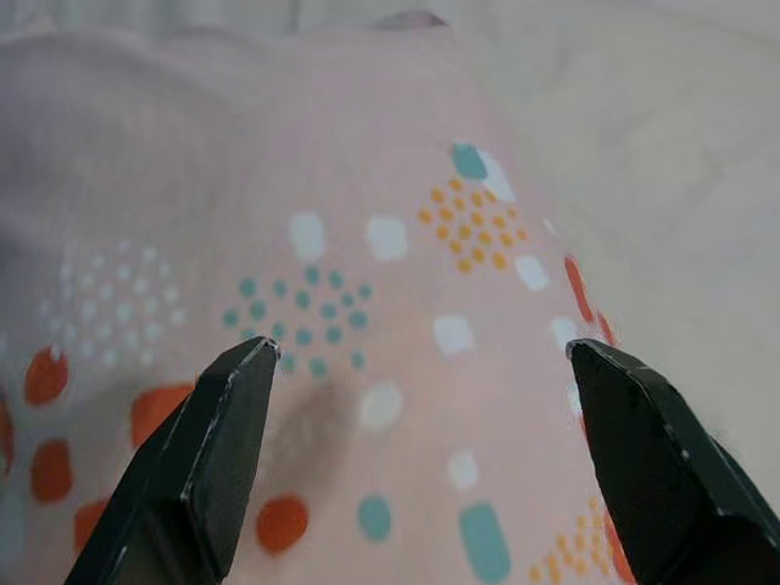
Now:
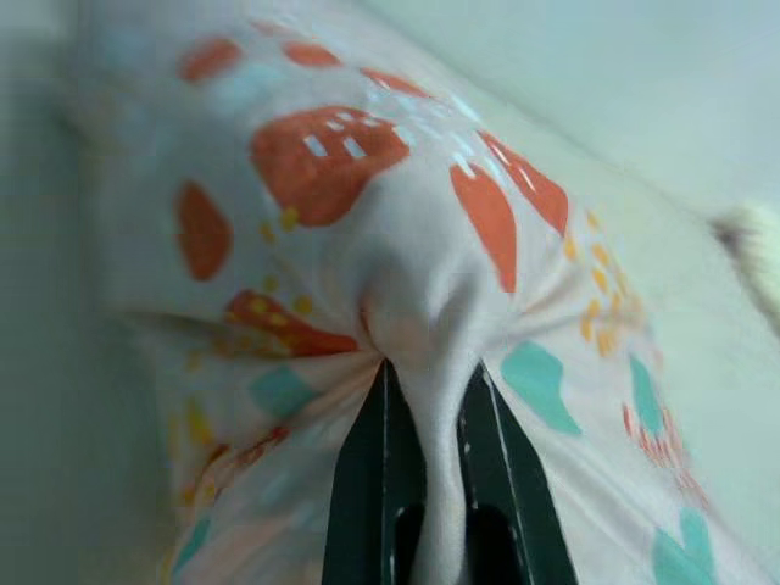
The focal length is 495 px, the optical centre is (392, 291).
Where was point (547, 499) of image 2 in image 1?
on the gripper
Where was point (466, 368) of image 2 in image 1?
moved
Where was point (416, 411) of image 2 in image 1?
moved
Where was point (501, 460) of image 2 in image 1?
on the gripper
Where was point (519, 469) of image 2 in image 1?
on the gripper
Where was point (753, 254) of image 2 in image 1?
out of view
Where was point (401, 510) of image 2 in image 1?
on the gripper
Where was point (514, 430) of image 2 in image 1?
on the gripper
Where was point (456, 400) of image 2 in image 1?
moved
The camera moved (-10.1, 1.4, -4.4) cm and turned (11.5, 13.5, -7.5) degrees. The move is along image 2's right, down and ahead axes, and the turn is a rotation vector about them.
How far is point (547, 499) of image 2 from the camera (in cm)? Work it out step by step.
Match in image 1: it moves with the camera, so can't triangulate
Depth by eye ≈ 6.9 cm
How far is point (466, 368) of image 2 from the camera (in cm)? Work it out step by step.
Match in image 1: it moved, so can't triangulate
Depth by eye ≈ 7.7 cm
